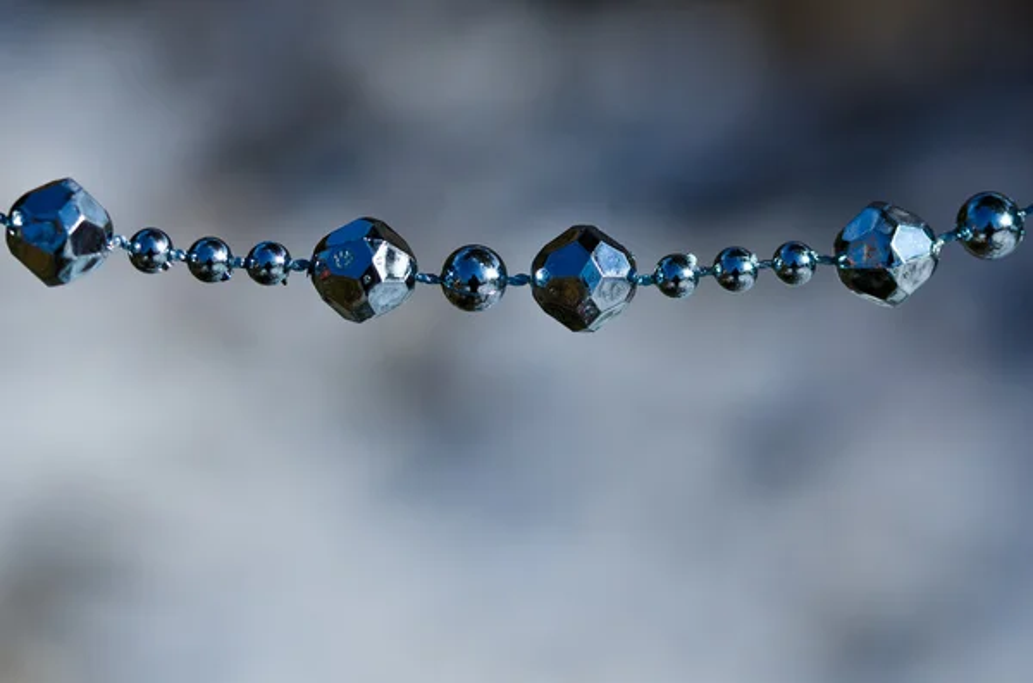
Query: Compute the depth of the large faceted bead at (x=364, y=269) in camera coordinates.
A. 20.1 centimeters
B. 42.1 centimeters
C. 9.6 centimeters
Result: A
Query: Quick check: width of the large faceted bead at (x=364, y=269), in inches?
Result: 0.5 inches.
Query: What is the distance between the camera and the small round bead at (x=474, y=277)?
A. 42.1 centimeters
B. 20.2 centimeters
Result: B
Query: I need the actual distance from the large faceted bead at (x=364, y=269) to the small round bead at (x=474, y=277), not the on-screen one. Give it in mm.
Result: 12 millimeters.
